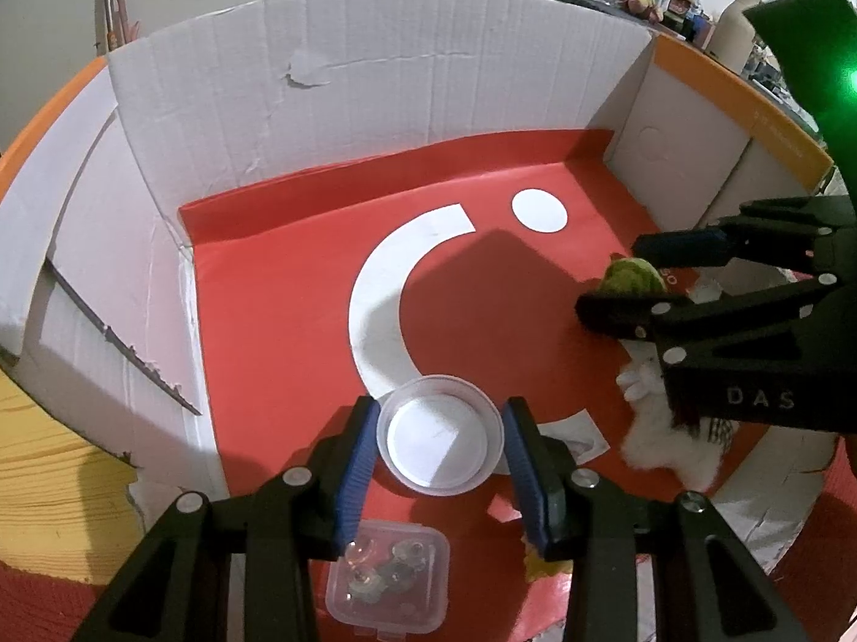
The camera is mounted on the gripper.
Let me know the depth of the round white lid at 438,438. Reply in plain English.
The round white lid at 438,438 lies at roughly 12.2 cm from the camera.

The round white lid at 438,438 width? Reply in plain English.
The round white lid at 438,438 has a width of 3.4 cm.

